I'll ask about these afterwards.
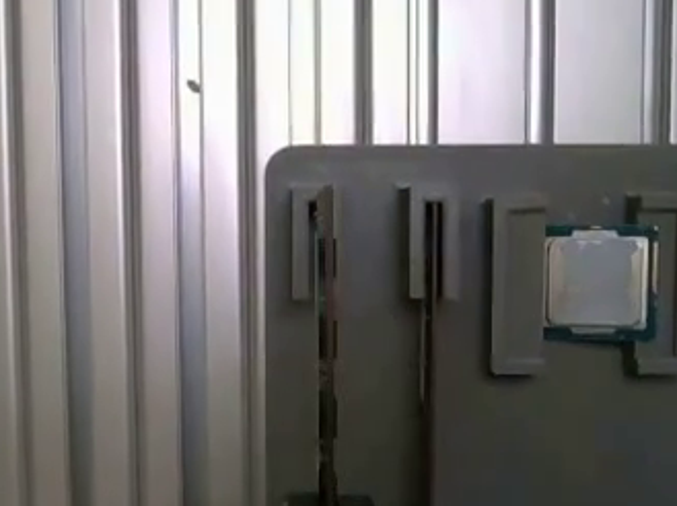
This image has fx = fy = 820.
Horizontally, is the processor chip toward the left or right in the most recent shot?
right
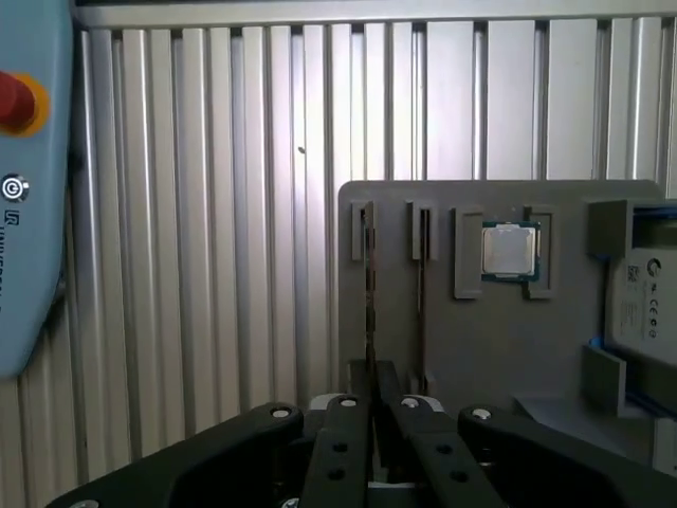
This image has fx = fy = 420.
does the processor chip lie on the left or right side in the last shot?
right
